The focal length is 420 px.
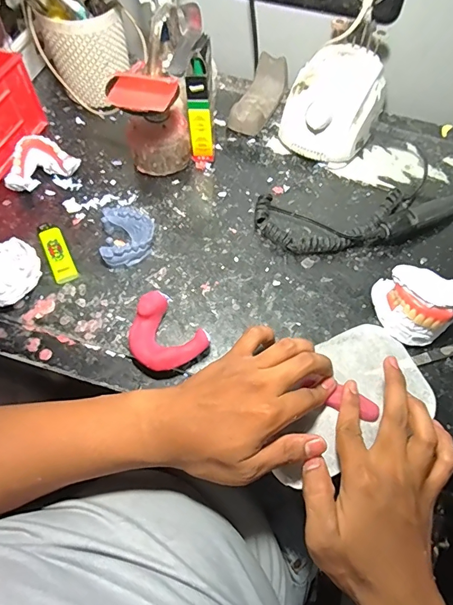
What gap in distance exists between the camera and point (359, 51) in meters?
0.529

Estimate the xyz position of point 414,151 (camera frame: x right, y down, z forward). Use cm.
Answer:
(25.1, -20.0, 55.4)

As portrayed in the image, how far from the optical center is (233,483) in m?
0.320

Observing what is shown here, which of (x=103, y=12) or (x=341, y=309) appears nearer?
(x=341, y=309)

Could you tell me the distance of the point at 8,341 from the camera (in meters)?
0.417

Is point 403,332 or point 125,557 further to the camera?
point 403,332

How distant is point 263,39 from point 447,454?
1.803ft

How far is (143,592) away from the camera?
0.275m

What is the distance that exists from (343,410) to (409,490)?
0.264ft

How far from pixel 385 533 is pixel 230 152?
45.7 cm

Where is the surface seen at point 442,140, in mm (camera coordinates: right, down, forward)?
(294, -219, 563)

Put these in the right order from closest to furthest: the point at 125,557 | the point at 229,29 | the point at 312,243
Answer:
the point at 125,557 < the point at 312,243 < the point at 229,29

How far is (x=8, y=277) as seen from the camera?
0.419 m

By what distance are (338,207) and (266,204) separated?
89 mm

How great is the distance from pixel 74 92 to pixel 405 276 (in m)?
0.469

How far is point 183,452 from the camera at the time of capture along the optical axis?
31.9cm

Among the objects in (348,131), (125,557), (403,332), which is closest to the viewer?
(125,557)

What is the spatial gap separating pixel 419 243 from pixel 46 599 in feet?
1.553

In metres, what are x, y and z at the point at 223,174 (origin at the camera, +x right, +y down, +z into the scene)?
(-0.002, -0.156, 0.528)

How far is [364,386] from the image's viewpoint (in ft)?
1.264

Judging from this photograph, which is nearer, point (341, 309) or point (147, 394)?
point (147, 394)

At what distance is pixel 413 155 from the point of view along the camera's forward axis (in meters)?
0.547

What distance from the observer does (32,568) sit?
26.5 cm
